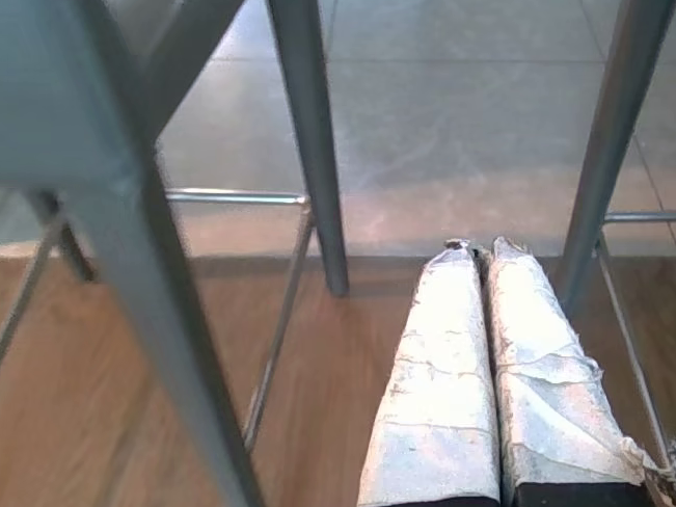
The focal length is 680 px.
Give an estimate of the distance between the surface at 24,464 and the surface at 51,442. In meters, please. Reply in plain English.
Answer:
Straight-line distance, the surface at 24,464 to the surface at 51,442: 0.04 m.
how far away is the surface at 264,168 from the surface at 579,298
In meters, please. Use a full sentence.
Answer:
The real-world distance between the surface at 579,298 and the surface at 264,168 is approximately 0.58 m.
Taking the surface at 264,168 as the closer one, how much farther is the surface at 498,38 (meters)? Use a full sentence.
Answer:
Along the optical axis, the surface at 498,38 is offset behind the surface at 264,168 by 0.26 m.
